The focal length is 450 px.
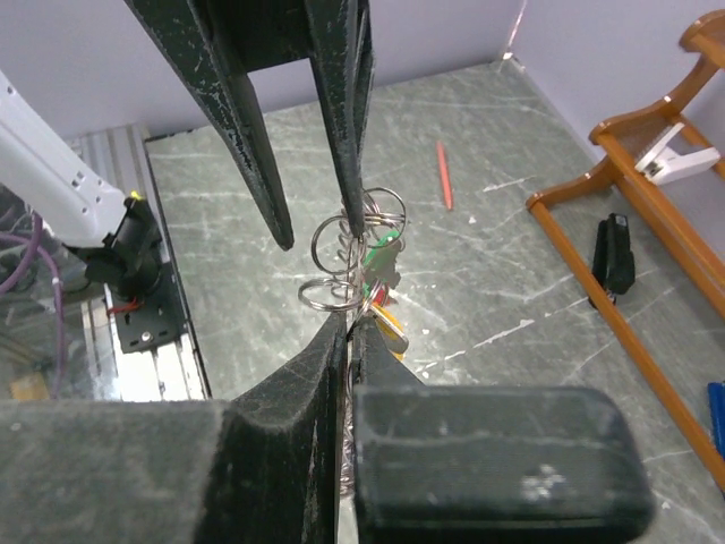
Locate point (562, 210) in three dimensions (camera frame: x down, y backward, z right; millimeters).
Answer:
(-95, -721, 311)

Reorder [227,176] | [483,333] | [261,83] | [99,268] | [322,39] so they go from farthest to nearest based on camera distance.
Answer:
1. [261,83]
2. [227,176]
3. [483,333]
4. [99,268]
5. [322,39]

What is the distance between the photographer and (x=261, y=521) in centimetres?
4.3

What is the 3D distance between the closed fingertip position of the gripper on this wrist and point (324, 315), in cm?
45.7

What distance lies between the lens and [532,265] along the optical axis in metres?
0.666

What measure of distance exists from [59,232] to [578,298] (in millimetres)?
647

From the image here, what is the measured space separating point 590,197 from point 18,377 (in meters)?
1.456

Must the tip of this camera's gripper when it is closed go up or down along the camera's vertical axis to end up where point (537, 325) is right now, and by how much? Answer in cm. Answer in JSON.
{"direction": "down", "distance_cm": 6.3}

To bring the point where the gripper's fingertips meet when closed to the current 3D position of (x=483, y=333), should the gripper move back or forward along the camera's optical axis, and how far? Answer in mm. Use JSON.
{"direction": "forward", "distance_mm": 457}

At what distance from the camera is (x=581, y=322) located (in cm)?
62.7

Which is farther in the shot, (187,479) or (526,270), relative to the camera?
(526,270)

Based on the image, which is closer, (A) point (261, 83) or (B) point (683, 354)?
(B) point (683, 354)

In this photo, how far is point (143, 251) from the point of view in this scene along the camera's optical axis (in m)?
0.506

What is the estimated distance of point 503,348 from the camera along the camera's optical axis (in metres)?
0.599

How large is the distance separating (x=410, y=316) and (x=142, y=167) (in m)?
0.477

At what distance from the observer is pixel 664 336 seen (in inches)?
24.69

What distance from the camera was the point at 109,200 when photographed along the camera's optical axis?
1.470 feet

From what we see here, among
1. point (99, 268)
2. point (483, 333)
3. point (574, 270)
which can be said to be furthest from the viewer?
point (574, 270)

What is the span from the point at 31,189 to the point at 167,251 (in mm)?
248

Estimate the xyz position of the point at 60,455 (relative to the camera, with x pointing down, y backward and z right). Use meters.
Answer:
(0.013, -0.032, -0.022)

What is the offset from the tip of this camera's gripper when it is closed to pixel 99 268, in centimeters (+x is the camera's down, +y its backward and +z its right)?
(-1.8, -32.9, -29.2)

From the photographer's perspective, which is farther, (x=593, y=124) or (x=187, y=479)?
(x=593, y=124)

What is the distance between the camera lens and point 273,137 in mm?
748

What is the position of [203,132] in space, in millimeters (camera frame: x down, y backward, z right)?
(-229, -742, -280)

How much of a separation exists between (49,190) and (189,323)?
0.246 metres

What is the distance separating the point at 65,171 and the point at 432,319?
44.5 cm

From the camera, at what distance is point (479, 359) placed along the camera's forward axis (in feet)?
1.931
